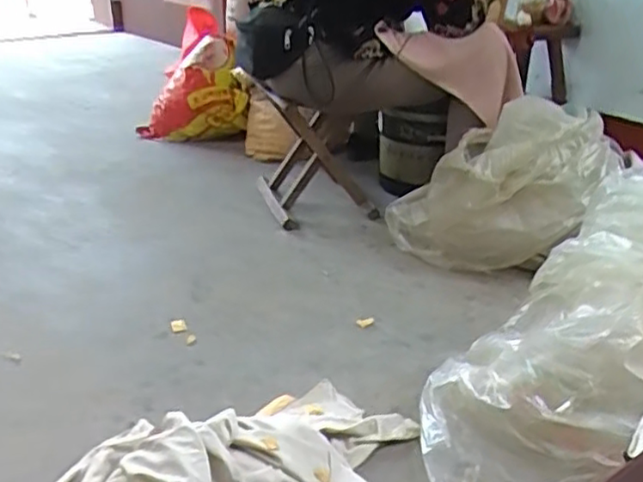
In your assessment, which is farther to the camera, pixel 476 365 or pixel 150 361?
pixel 150 361

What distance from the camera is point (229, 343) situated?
1.227 metres

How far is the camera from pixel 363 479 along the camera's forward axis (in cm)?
94.9

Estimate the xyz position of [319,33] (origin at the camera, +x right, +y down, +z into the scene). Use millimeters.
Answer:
(-6, -566, 1839)

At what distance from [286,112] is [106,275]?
2.456 ft

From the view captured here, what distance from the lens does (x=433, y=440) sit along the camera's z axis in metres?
0.984

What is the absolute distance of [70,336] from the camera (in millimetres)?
1191

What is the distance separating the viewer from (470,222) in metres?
1.487

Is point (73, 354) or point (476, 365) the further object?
point (73, 354)

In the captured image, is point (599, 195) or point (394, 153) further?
point (394, 153)

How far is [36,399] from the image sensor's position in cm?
108.7

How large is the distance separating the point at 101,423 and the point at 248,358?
0.268 m

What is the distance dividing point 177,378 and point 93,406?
14.3 centimetres

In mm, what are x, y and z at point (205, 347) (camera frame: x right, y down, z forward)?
(-211, 194, 1226)

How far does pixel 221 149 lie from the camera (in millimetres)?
2277

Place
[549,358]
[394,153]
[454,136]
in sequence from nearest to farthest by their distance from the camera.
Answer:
[549,358] → [454,136] → [394,153]

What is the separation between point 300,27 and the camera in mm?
1795

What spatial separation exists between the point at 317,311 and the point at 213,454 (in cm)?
51.4

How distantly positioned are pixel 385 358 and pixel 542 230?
0.494m

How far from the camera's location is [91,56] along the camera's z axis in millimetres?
2699

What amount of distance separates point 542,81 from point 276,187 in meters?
1.112

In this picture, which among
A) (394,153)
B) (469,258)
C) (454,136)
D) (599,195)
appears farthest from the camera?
(394,153)

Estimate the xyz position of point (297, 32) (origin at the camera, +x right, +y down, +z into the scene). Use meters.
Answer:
(-0.065, -0.557, 1.795)
